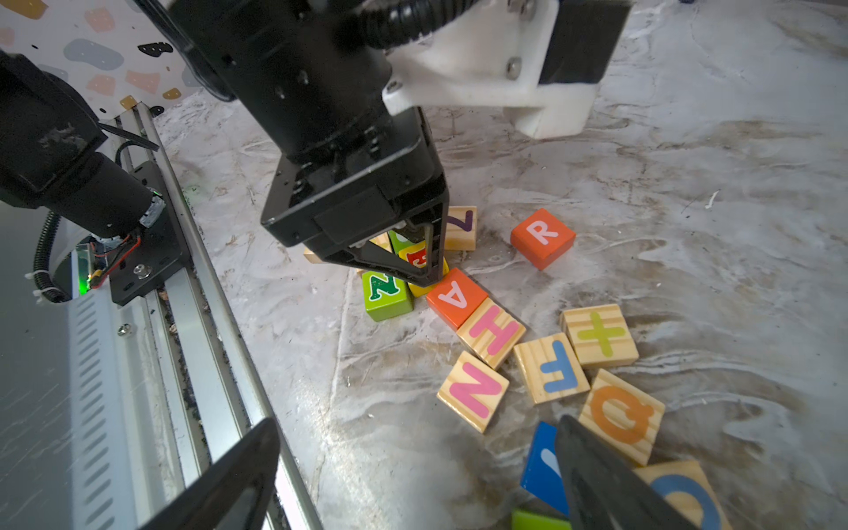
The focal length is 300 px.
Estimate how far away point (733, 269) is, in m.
0.18
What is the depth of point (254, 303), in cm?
24.2
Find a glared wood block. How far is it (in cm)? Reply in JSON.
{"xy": [490, 332], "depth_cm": 17.6}
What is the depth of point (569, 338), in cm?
17.1
